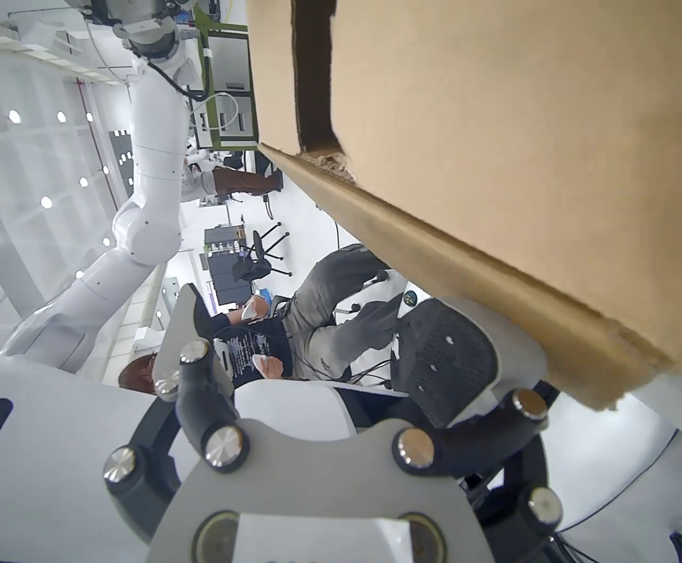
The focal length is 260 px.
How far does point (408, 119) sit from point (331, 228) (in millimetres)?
1961

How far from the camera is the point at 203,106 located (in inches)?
60.89

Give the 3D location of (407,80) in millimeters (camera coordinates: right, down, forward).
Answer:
(19, -50, 66)

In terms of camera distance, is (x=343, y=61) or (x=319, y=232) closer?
(x=343, y=61)

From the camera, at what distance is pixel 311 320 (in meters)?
1.046

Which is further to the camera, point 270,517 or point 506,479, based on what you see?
point 506,479

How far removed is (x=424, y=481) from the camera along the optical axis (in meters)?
0.051

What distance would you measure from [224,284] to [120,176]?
4107mm

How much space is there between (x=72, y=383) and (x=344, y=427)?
39.0 cm

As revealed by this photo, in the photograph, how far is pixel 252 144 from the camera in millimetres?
1738

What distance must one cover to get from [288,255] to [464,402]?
129.84 inches

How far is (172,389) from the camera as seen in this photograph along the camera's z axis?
7.7 centimetres

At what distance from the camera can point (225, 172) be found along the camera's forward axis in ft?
9.092

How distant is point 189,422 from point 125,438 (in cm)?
36.1

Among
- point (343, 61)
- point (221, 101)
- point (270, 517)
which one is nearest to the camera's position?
point (270, 517)

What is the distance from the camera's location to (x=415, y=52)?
0.060 metres

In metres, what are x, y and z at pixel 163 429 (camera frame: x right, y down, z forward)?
(-0.053, 0.049, 0.073)

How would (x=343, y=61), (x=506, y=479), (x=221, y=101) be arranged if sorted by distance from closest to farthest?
(x=506, y=479), (x=343, y=61), (x=221, y=101)

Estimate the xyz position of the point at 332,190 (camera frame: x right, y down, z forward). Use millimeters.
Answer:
(-3, -41, 131)

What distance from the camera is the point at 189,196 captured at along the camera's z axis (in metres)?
2.781

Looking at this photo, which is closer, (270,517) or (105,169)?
(270,517)

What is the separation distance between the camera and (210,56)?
53.96 inches

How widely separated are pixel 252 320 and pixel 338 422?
31.97 inches
